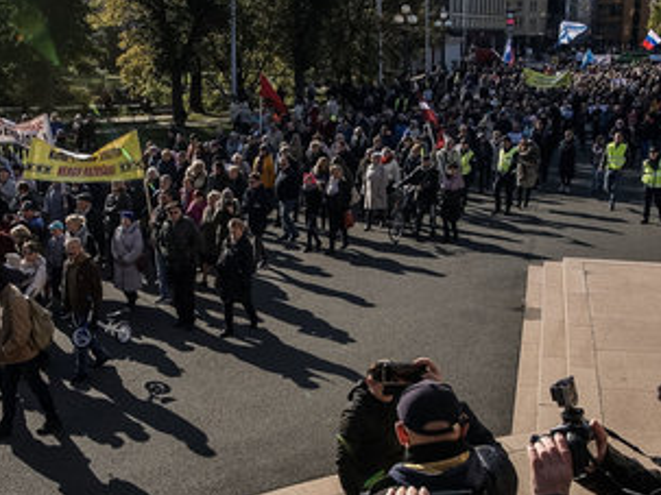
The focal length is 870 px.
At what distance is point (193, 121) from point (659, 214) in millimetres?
30749

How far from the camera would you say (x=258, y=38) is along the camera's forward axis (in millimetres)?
42749

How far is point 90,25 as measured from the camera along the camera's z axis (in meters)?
43.7

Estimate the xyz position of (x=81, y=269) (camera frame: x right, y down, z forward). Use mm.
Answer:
(-3024, 259, 10327)

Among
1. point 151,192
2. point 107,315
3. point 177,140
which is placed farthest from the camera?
point 177,140

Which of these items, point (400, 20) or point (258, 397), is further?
point (400, 20)

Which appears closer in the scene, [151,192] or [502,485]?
[502,485]

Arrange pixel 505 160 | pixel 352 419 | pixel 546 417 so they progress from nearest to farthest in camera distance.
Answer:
pixel 352 419
pixel 546 417
pixel 505 160

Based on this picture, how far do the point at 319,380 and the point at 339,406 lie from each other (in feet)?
2.84

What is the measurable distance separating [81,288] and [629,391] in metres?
6.18

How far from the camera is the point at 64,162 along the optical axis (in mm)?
13289

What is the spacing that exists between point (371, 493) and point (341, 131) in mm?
22891

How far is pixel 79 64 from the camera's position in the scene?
44.3 metres

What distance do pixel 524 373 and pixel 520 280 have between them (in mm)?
4679

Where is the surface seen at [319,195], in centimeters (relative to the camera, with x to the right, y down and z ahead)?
(-25, -100, 1712)

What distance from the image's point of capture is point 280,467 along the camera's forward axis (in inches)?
316

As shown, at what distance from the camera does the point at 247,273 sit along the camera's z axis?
12066mm

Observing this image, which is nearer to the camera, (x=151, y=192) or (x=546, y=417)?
(x=546, y=417)

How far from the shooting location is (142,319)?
12.8 meters

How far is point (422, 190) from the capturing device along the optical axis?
18.2 m

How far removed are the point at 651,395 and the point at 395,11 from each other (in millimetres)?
45109

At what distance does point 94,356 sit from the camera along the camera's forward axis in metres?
10.7

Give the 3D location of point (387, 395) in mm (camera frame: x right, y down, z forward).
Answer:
(284, 773, 4602)
